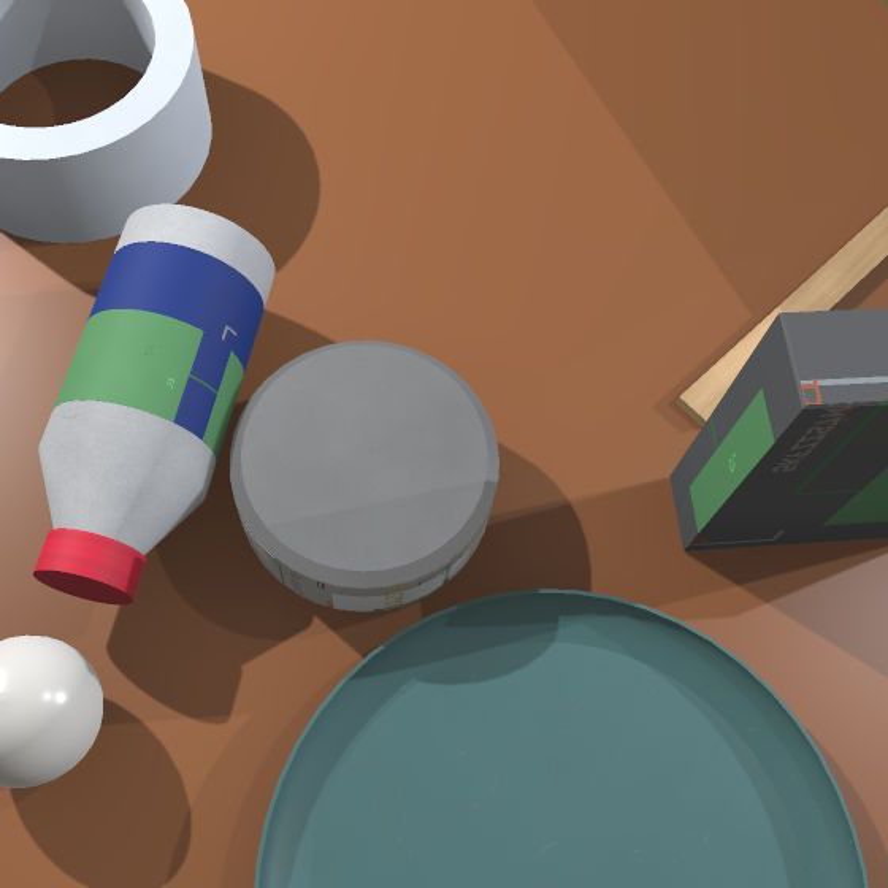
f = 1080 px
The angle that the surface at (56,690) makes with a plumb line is 53°.
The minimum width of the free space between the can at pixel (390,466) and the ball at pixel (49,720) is 6.0cm.
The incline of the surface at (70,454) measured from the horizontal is 37°.
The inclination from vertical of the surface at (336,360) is 90°.
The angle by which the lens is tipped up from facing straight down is 24°.
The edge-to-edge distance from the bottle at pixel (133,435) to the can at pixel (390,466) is 0.4cm.
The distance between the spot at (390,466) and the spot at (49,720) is 12.1cm.
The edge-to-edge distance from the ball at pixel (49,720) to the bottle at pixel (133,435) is 1.6cm.
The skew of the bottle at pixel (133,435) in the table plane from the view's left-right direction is 79°.
